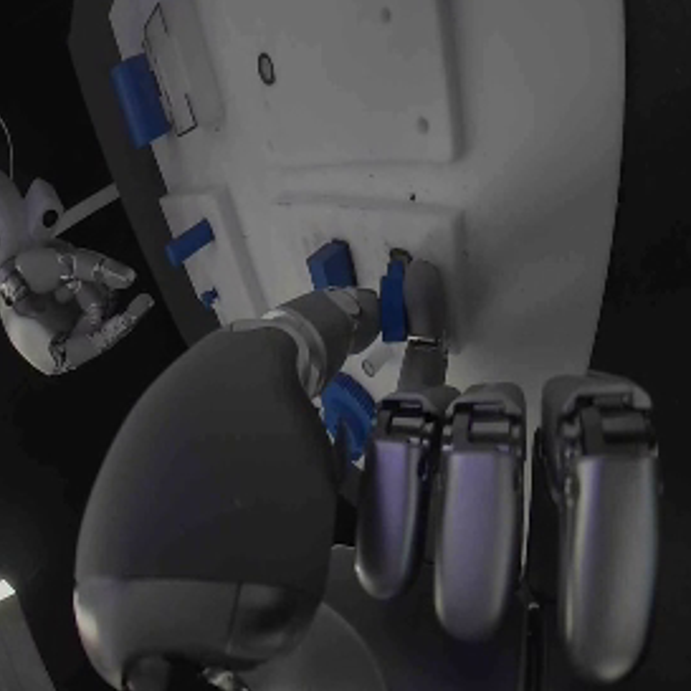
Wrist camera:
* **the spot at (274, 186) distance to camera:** 199 mm
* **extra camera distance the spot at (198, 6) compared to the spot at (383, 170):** 23 mm
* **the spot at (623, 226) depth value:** 82 mm
